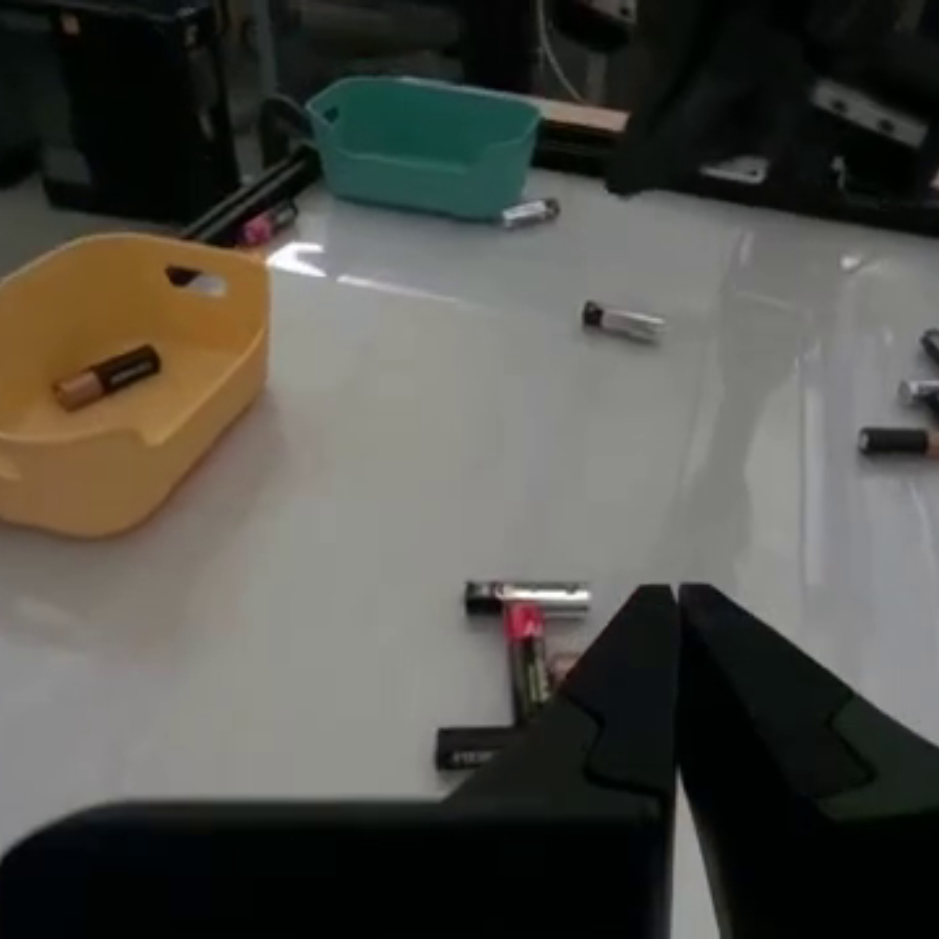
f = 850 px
Estimate depth: the yellow bin near [105, 379]. Give it in inches.
About 15.7 inches.
Sideways distance, fingertips to the yellow bin near [105, 379]? Give it in inches.
Left: 9.6 inches.
